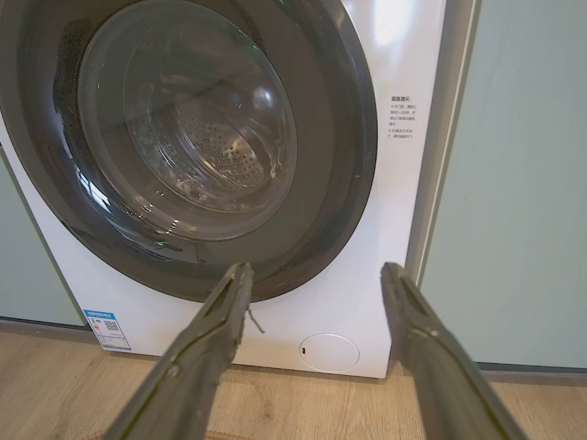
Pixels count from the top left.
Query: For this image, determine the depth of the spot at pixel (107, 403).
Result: 61.9 cm
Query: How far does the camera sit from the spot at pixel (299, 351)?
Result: 59.5 cm
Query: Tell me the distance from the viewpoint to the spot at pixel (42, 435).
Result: 57.1 cm
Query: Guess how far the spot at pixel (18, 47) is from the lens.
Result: 37.5 cm
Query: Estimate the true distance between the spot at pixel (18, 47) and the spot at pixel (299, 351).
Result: 59.5 cm
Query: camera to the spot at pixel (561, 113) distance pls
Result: 35.3 cm
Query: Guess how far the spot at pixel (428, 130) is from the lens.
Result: 38.3 cm
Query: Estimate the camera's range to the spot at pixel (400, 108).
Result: 36.6 cm
